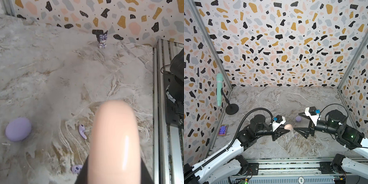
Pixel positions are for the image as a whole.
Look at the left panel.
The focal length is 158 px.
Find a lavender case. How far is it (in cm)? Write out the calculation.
Position in the image: (18, 128)
Endpoints: (13, 120), (24, 139)
Apparent size = √((24 − 13)² + (139 − 120)²) = 22 px
Physical size ≈ 4.7 cm
Depth = focal length × physical size ÷ apparent size = 158 × 4.7 ÷ 22 = 33.8 cm
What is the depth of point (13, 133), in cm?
33.0
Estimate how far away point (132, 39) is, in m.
0.757
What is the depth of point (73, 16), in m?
0.745
